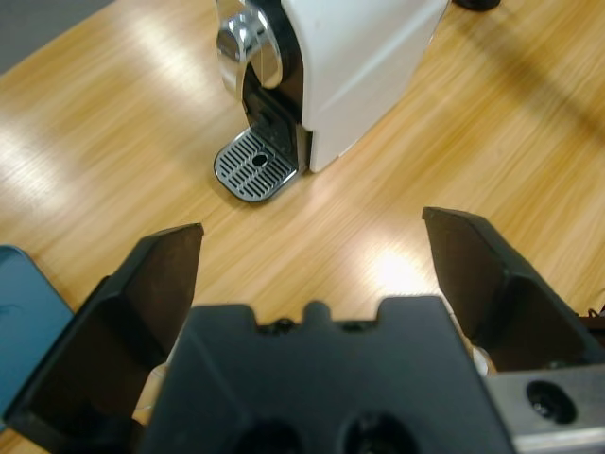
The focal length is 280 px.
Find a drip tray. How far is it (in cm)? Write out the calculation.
Location: (250, 169)
Endpoints: (226, 145), (276, 192)
Span in the image = √((276 - 226)² + (192 - 145)²) = 69 px
Actual span ≈ 8.4 cm
Distance from the camera = focal length · actual span / span in the image = 280 · 8.4 / 69 = 34.1 cm
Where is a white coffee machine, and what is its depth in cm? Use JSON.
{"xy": [316, 70], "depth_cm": 19.5}
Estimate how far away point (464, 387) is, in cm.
4.3
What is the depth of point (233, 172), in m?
0.332
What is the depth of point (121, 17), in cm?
40.3
